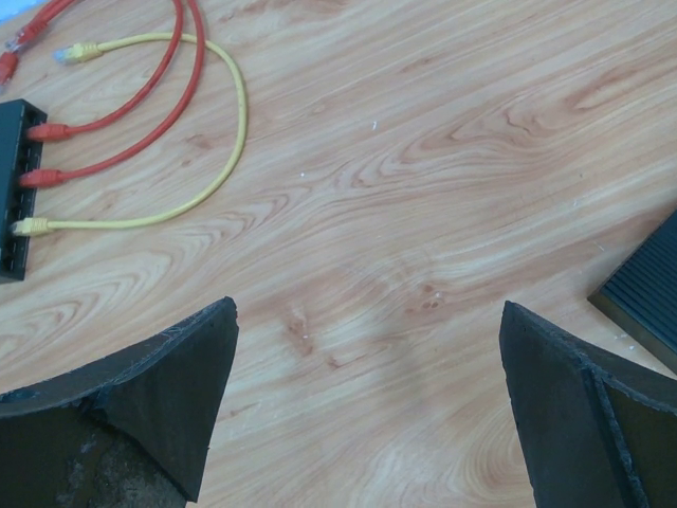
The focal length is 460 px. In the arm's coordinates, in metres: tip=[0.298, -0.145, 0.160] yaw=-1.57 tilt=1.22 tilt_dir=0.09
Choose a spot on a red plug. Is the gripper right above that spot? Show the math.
Red plug: pixel (40, 179)
Where the gripper would land: (423, 359)
Gap right in the picture: about -0.314 m
Gap up in the picture: about 0.148 m
Picture right, in the arm's axes = (cos(yaw), sin(yaw)) = (cos(-1.57), sin(-1.57)) = (0.001, -1.000)
Picture up, in the arm's axes = (-sin(yaw), cos(yaw)) = (1.000, 0.001)
Move = gap right * picture right + gap up * picture up = -0.314 * (0.001, -1.000) + 0.148 * (1.000, 0.001) = (0.148, 0.314) m
Goal = tip + move = (0.298, -0.145) + (0.148, 0.314) = (0.446, 0.169) m
Distance to move = sqrt(0.148^2 + 0.314^2) = 0.347 m
Lined up (within 0.02 m)? 0.347 >= 0.02, so no
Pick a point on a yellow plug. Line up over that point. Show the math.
Yellow plug: pixel (84, 52)
Where the gripper would land: (423, 359)
Gap right in the picture: about -0.299 m
Gap up in the picture: about 0.275 m
Picture right, in the arm's axes = (cos(yaw), sin(yaw)) = (cos(-1.57), sin(-1.57)) = (0.001, -1.000)
Picture up, in the arm's axes = (-sin(yaw), cos(yaw)) = (1.000, 0.001)
Move = gap right * picture right + gap up * picture up = -0.299 * (0.001, -1.000) + 0.275 * (1.000, 0.001) = (0.275, 0.299) m
Goal = tip + move = (0.298, -0.145) + (0.275, 0.299) = (0.573, 0.154) m
Distance to move = sqrt(0.275^2 + 0.299^2) = 0.406 m
Lined up before the move (within 0.02 m)? 0.406 >= 0.02, so no
